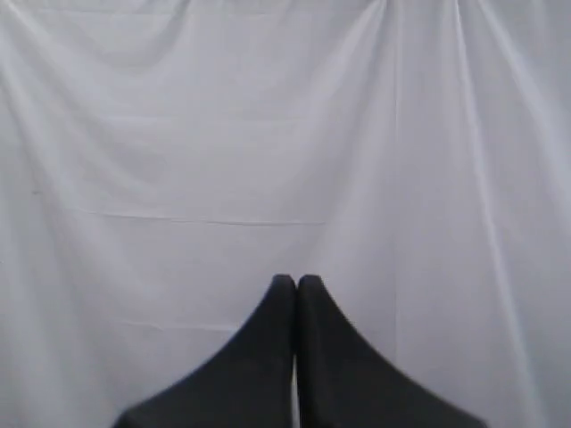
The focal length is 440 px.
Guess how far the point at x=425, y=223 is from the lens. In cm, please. 53.0 cm from the camera.
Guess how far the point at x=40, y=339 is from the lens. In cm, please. 63.2 cm from the camera.
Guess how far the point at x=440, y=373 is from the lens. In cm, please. 55.4 cm from the camera.
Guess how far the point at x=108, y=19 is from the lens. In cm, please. 55.9 cm from the camera.
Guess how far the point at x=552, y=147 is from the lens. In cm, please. 47.8 cm from the camera.
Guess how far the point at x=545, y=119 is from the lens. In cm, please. 47.5 cm from the camera.
